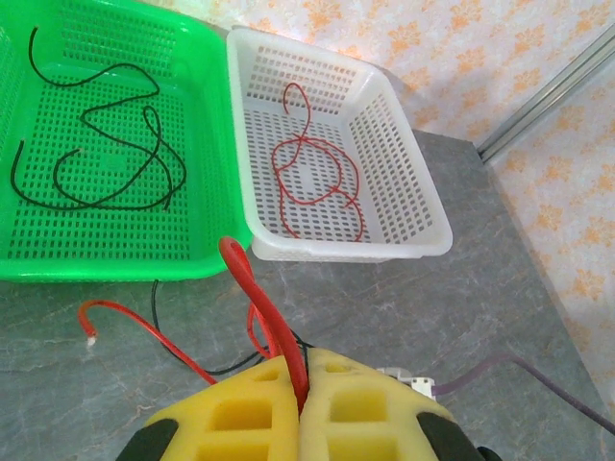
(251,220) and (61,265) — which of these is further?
(251,220)

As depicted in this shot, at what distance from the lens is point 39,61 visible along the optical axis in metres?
0.464

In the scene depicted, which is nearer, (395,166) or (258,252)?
(258,252)

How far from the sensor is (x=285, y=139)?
584 mm

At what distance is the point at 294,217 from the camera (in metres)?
0.512

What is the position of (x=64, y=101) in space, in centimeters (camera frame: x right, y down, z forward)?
(-29.5, -16.1, 46.4)

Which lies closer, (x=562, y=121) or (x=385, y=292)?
(x=385, y=292)

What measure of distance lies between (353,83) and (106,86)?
36.7 cm

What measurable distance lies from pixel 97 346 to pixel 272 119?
0.402 metres

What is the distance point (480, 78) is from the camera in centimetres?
68.1

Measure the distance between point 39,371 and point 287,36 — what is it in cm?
51.1

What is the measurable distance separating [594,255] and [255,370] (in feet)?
2.549

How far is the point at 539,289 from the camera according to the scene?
2.149 feet

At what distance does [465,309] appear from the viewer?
0.560 metres

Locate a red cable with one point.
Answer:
(260, 307)

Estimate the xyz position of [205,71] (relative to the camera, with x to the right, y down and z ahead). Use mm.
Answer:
(-135, -220, 518)

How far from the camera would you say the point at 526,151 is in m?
0.781

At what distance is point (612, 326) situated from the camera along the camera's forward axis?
62.6 centimetres
